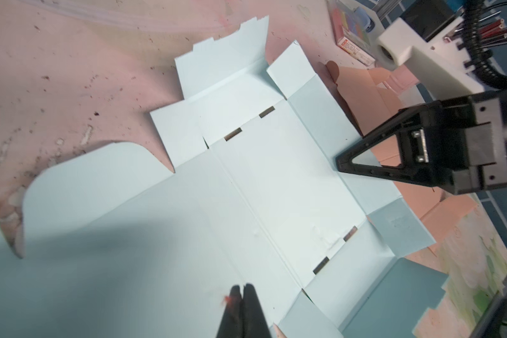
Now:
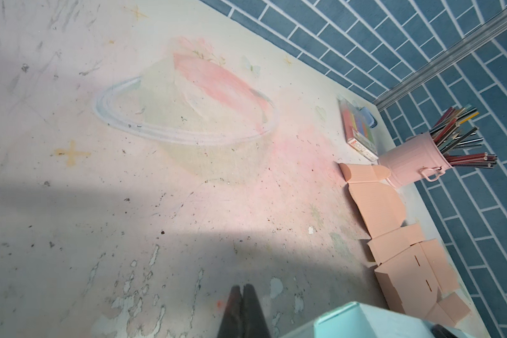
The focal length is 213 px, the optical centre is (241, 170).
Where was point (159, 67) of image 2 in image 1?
out of view
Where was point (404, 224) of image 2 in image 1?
hidden
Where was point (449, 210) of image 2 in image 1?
hidden
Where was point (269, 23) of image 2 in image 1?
out of view
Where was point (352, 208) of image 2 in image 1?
[341, 108]
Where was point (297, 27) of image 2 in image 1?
out of view
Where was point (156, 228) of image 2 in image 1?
[88, 109]
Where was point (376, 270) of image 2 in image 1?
hidden
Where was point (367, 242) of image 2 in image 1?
hidden
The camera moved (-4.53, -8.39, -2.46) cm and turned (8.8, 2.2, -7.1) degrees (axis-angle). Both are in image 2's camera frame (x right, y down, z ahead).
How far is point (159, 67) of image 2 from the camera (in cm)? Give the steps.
Same point in image 1: out of view, so can't triangulate
Estimated depth ≈ 27.7 cm
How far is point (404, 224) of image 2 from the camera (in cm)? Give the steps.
Same point in image 1: hidden, so can't triangulate
Estimated depth ≈ 49.2 cm
